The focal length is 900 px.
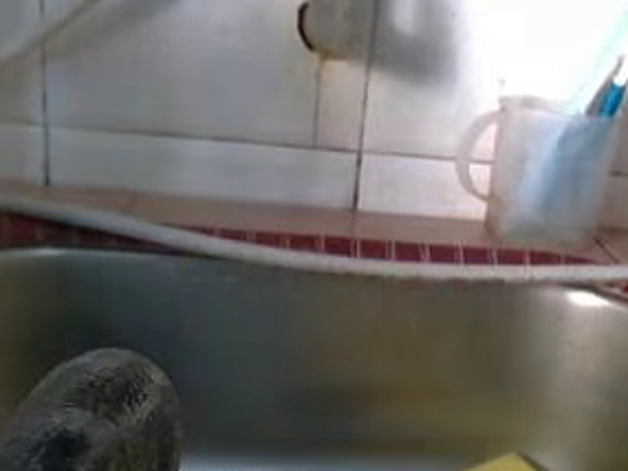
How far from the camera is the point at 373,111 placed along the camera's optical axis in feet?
1.80

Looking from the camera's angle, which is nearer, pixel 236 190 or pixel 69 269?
pixel 69 269

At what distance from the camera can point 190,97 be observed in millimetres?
543

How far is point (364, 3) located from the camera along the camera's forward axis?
532mm

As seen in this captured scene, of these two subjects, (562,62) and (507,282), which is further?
(562,62)

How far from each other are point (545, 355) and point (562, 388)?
0.072 feet

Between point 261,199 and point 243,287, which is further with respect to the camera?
point 261,199

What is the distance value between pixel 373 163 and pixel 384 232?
0.06m

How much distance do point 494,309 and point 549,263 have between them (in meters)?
0.04

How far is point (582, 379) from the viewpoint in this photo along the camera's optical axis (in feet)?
1.59

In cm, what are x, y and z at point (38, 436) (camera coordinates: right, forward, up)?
(-2.3, 7.6, -1.7)

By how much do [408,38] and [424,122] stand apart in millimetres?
50

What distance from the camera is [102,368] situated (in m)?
0.09

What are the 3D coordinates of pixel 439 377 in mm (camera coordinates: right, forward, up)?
(72, 495, -80)

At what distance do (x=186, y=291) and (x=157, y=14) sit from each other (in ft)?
0.54

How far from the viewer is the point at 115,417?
0.08m

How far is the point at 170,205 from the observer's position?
53.3 cm

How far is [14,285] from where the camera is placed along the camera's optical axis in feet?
1.53

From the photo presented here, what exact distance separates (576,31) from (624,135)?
0.08 metres

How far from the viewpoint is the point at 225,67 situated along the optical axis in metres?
0.54

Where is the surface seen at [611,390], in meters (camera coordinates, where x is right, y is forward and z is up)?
(0.164, 0.474, -0.085)
